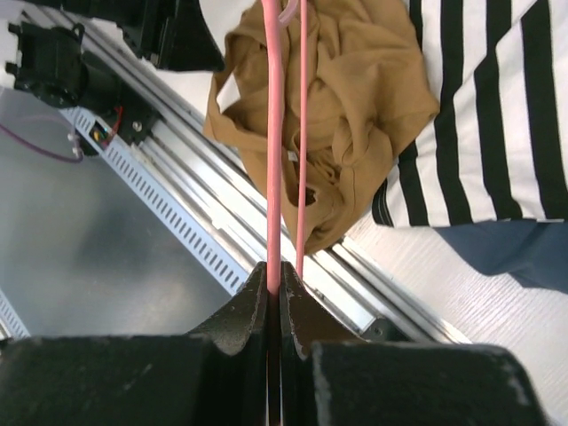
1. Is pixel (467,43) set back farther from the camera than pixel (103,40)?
no
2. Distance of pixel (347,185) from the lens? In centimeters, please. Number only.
37.3
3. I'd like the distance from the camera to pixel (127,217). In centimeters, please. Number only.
53.1
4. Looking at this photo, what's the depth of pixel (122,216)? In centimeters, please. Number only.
53.4
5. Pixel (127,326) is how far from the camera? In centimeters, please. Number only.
52.5
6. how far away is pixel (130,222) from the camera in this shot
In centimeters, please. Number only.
52.7
